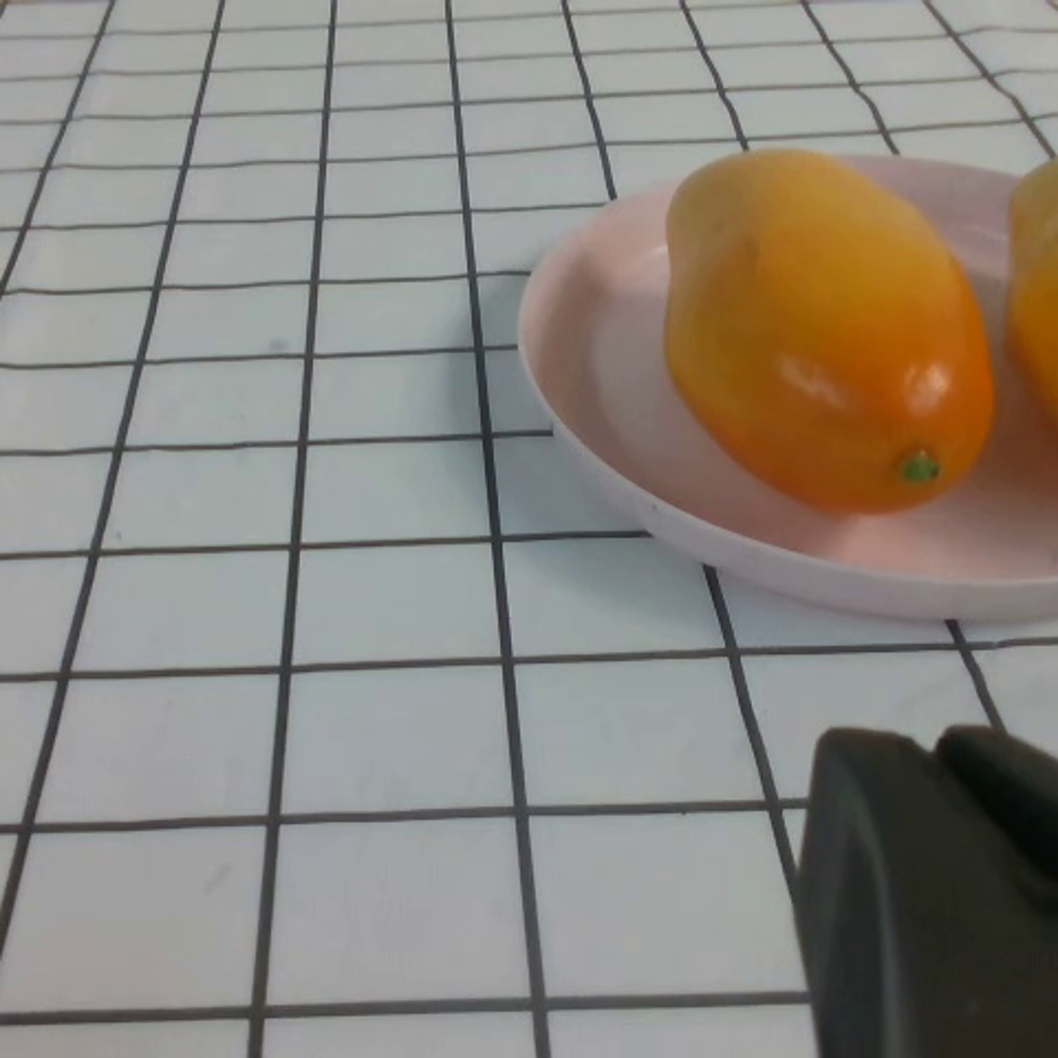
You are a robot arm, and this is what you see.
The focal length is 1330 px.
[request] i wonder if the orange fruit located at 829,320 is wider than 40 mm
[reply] yes
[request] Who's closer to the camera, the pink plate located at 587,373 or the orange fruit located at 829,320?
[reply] the orange fruit
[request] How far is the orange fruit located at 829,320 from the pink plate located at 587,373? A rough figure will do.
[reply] about 0.09 m
